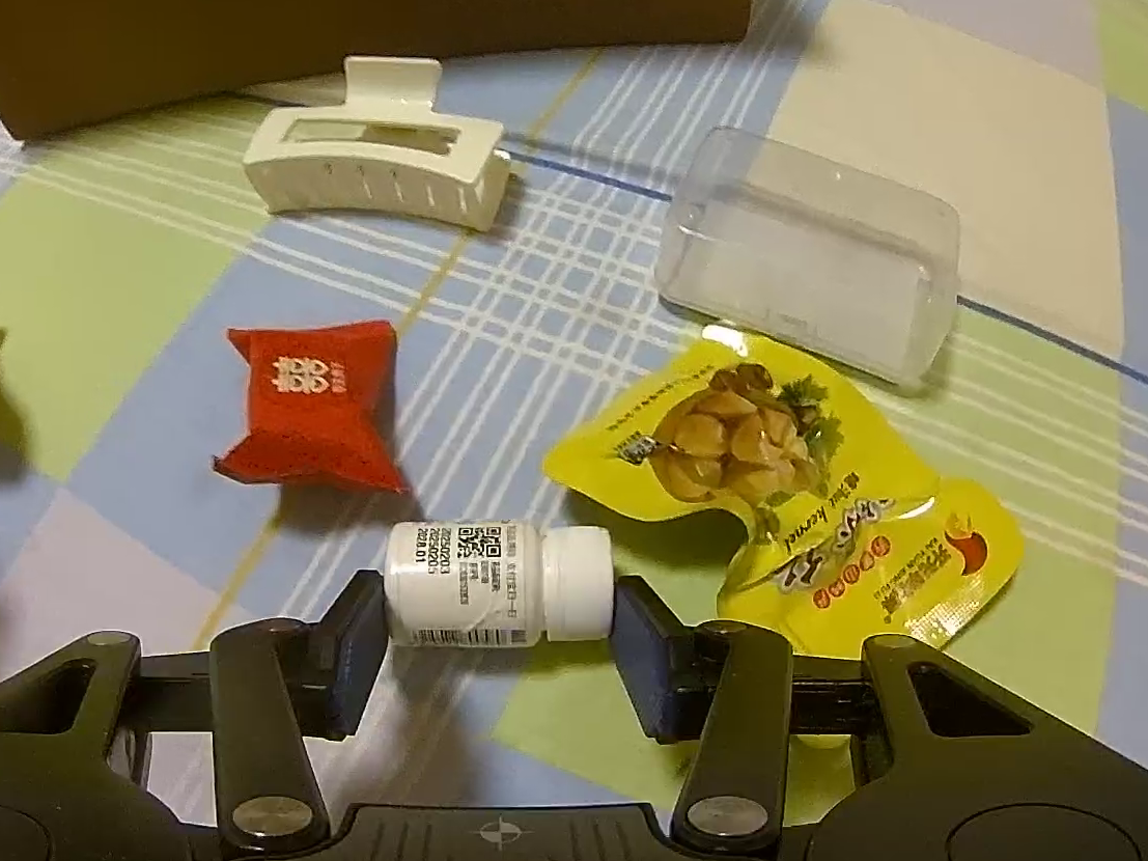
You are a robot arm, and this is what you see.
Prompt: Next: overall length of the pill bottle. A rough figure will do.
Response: About 41 mm.

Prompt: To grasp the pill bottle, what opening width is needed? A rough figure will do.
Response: About 23 mm.

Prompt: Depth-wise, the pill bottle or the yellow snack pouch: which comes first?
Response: The pill bottle.

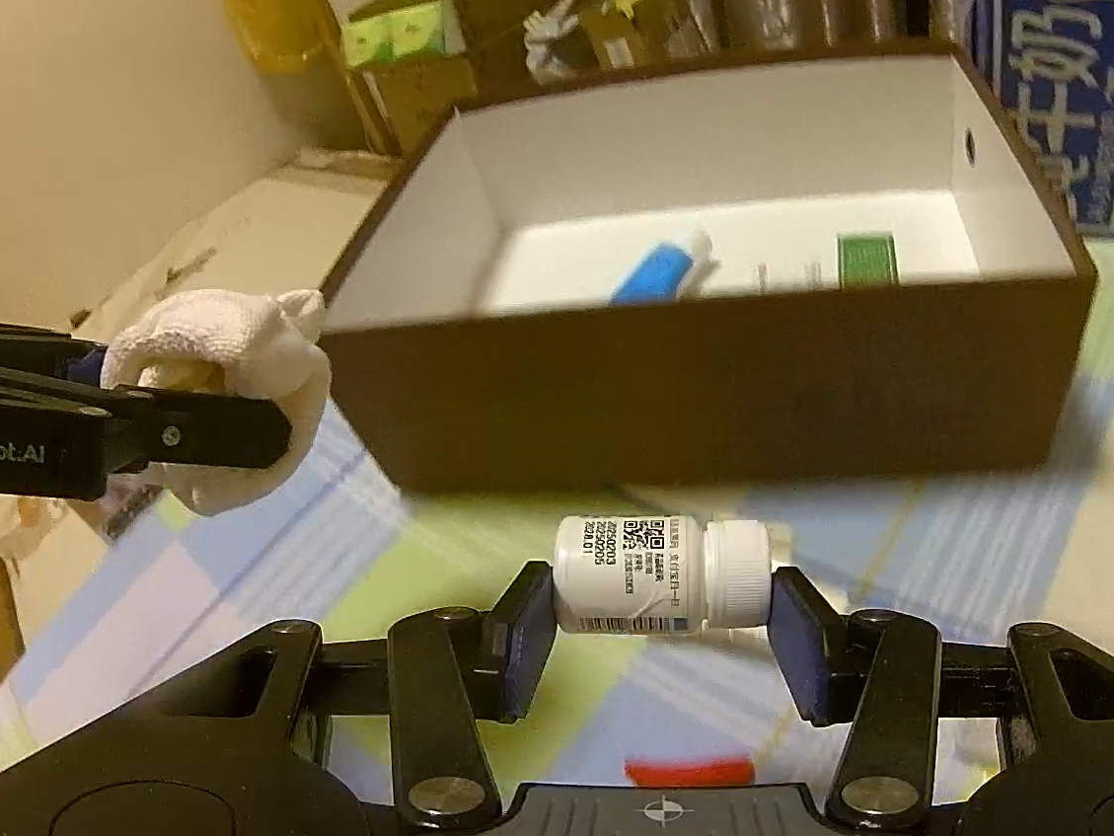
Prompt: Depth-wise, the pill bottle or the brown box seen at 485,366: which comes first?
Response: The pill bottle.

